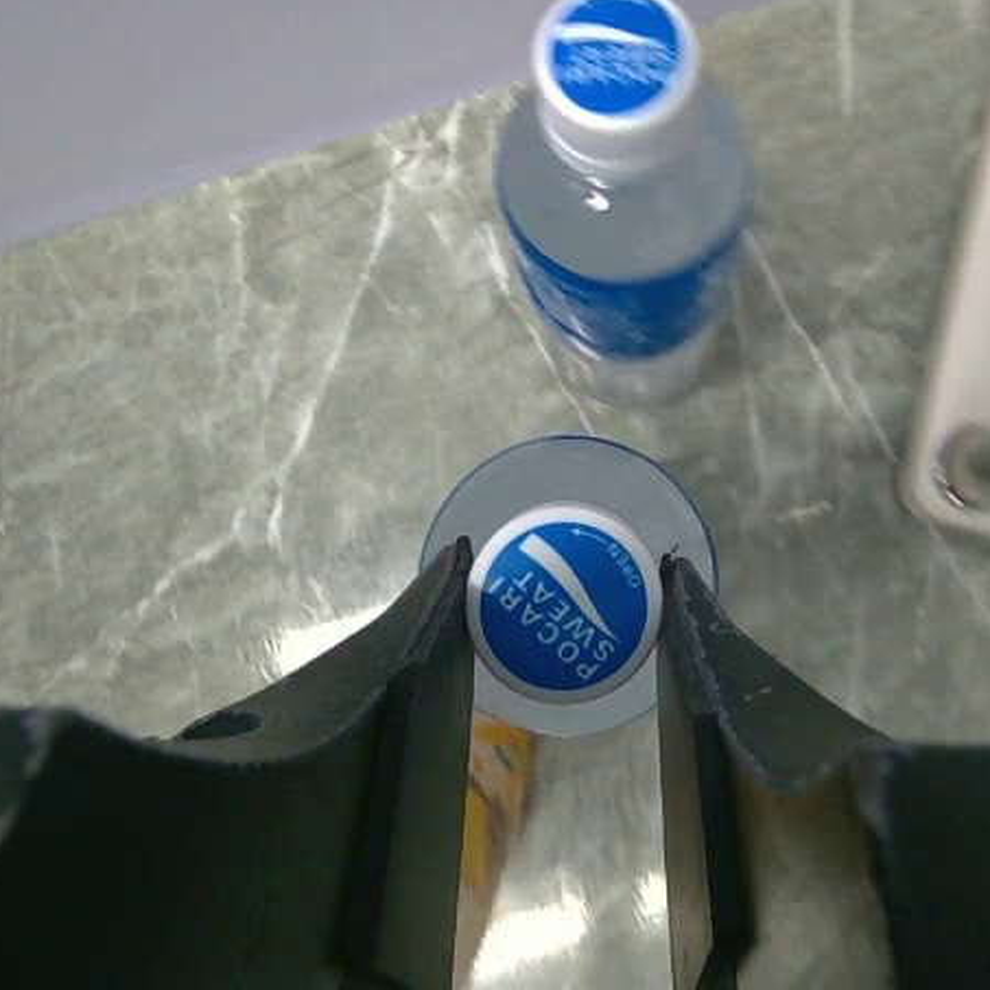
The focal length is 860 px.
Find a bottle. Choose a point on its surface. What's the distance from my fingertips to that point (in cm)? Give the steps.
Where the fingertips would meet: pixel (577, 573), depth ≈ 14.9 cm
Bottle: pixel (621, 154), depth ≈ 16.1 cm
Ahead = object depth - fingertip depth = 16.1 - 14.9 = 1.2 cm
Right of the fingertips ≈ 0.8 cm
Down from the fingertips ≈ -7.8 cm
Total distance = √(ahead² + right² + down²) = √(1.2² + 0.8² + (-7.8)²) = 7.9 cm
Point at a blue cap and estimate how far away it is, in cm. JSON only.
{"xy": [562, 584], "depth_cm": 12.1}
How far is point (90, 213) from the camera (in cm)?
37.2
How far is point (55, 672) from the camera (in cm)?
35.5
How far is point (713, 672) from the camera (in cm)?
9.5
